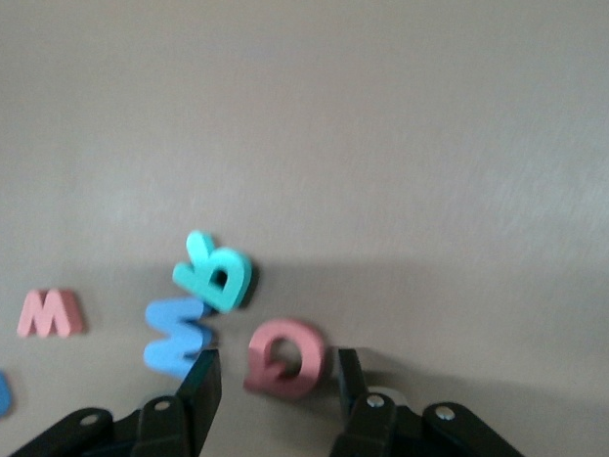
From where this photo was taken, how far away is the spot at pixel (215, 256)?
17.1 centimeters

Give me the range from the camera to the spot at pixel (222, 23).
18.4 centimeters

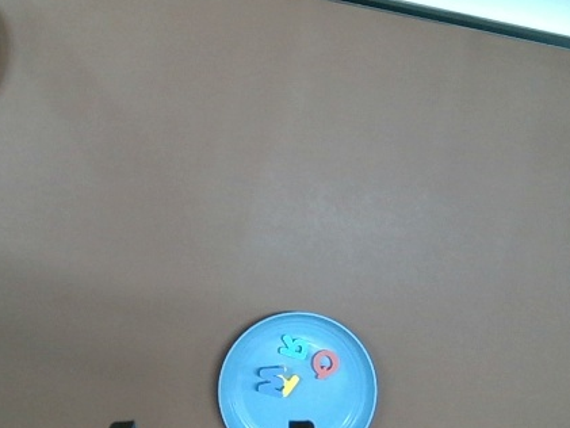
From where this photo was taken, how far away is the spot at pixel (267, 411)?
65.0 centimeters

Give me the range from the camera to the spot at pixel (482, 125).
70.8 centimeters

